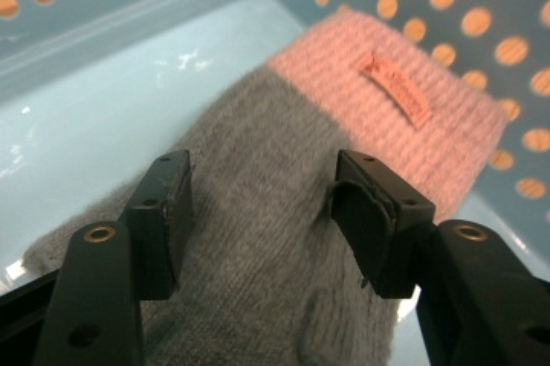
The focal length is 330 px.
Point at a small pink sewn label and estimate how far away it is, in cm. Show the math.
Location: (375, 64)
Opposite edges: (366, 55), (427, 119)
Span in the image = √((427 - 366)² + (119 - 55)²) = 88 px
Actual span ≈ 3.3 cm
Distance from the camera = focal length · actual span / span in the image = 330 · 3.3 / 88 = 12.4 cm
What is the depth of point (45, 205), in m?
0.122
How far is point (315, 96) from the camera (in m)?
0.122
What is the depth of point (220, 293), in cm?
9.5
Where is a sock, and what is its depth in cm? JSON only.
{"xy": [251, 243], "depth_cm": 10.0}
